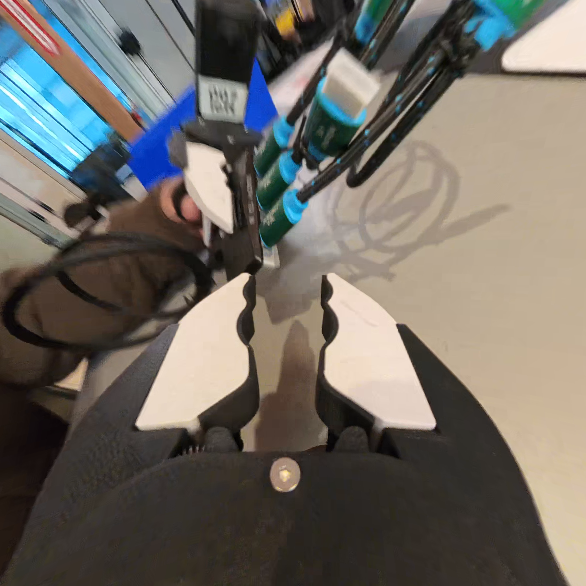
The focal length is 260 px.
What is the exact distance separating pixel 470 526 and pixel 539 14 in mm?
445

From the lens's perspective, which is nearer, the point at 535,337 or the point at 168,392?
the point at 168,392

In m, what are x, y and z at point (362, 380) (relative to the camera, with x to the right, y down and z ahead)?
(0.019, 0.024, 0.073)

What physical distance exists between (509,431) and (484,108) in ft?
0.864

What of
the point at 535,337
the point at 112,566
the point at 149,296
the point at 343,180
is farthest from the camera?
the point at 149,296

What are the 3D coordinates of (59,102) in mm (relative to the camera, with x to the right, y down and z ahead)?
(-3211, -2615, 3556)

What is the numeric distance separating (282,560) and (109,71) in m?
6.473

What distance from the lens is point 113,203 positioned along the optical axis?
360.9cm

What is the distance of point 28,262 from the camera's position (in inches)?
96.57

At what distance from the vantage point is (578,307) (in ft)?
0.418

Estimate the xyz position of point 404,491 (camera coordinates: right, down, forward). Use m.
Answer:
(0.020, 0.036, 0.048)

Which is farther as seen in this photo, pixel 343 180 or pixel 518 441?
pixel 343 180

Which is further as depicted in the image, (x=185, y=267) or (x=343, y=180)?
(x=185, y=267)

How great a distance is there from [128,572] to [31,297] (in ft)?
1.174

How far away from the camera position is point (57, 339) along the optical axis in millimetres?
293

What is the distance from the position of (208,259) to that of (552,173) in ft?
1.030

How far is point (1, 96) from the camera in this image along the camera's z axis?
3.186m

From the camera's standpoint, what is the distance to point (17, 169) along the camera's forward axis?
275.4 centimetres

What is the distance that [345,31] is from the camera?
0.114m

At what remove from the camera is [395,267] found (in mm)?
191

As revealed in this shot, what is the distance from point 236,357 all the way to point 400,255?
6.22 inches

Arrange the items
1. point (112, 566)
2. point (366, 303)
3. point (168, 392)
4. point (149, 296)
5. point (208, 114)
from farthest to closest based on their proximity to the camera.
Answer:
point (149, 296)
point (208, 114)
point (366, 303)
point (168, 392)
point (112, 566)

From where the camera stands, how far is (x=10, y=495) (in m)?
0.220
